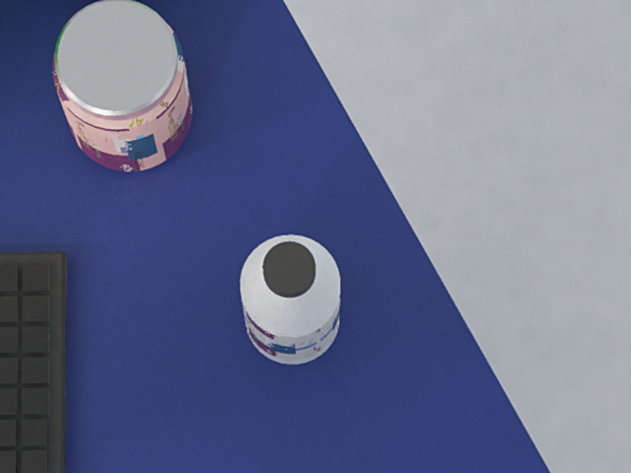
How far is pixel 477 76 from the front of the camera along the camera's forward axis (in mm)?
2274

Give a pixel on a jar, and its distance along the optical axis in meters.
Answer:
[122, 85], 1.464 meters

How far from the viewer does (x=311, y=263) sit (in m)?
1.419

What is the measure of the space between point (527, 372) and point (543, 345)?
28 mm

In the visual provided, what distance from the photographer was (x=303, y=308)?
1.440 meters

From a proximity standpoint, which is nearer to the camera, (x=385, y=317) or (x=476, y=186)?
(x=385, y=317)

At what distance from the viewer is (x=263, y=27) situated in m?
1.599

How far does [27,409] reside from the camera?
152.4cm

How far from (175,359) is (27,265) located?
10.7 centimetres

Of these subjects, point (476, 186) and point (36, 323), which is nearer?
point (36, 323)

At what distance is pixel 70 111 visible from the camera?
1486mm

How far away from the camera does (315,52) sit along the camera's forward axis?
2.280 metres

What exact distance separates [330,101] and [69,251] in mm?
188

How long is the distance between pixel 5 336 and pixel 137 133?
15.3 cm

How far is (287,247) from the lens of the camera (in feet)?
4.662

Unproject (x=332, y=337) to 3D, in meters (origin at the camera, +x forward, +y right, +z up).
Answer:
(1.538, 0.010, -0.061)

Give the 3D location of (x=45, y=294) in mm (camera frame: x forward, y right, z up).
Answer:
(1544, -164, -35)

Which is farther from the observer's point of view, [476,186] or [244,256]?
[476,186]
